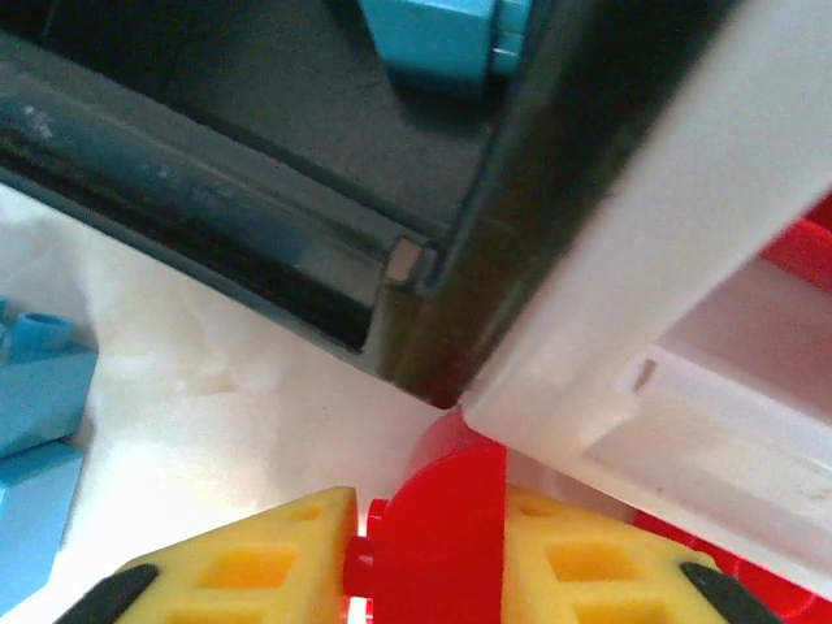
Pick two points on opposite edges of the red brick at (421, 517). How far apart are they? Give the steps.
Physical size ≈ 1.9 cm
Opposite edges: (372, 516), (503, 520)
Size in the image = √((503 - 372)² + (520 - 516)²) = 131 px
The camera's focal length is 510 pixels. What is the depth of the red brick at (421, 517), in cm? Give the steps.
Depth = focal length × physical size / size in the image = 510 × 1.9 / 131 = 7.4 cm
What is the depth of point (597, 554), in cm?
7.1
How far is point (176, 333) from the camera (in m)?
0.11
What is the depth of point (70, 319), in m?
0.11
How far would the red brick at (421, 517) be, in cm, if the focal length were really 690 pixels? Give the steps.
Depth = focal length × physical size / size in the image = 690 × 1.9 / 131 = 10.0 cm
